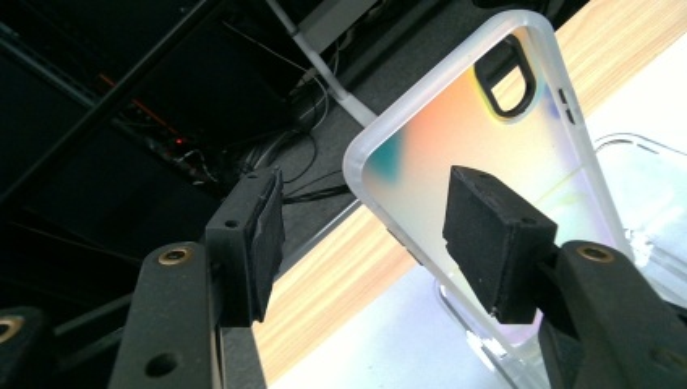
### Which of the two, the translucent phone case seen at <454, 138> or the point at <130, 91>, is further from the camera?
That's the point at <130, 91>.

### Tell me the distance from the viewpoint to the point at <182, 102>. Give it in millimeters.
Maybe 1525 millimeters.

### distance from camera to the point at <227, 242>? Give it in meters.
Roughly 0.080 meters.

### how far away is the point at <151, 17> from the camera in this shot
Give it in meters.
1.230 meters from the camera.

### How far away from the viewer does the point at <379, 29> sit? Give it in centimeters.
Approximately 177.4 centimeters.

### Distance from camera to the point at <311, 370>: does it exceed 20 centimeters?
Yes.

